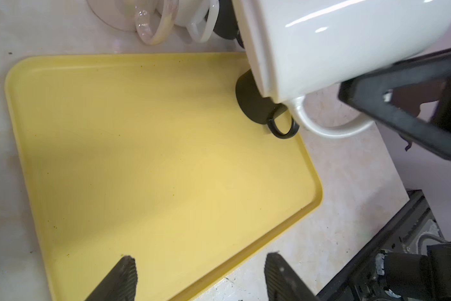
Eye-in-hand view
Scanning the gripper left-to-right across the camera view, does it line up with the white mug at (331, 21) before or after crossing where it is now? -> After
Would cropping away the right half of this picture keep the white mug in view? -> No
